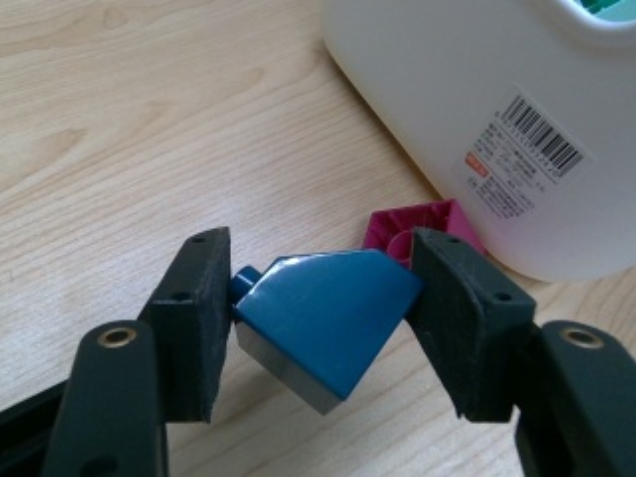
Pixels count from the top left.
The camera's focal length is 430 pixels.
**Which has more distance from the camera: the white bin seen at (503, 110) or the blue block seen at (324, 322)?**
the white bin

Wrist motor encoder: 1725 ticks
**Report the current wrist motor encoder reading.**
The wrist motor encoder reads 1725 ticks.

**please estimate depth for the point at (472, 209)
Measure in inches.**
6.2 inches

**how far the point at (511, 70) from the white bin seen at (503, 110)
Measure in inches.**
0.5 inches

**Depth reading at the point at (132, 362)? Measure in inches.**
2.3 inches

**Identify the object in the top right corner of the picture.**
It is a white plastic container with a barcode label on its side.

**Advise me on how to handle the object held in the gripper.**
Keep a steady, moderate grip on its sides so that the smooth plastic doesn't slip or twist.

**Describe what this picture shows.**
A dark two-fingered gripper holds a blue toy brick above a light wooden surface, with a magenta brick and a white plastic container behind it.

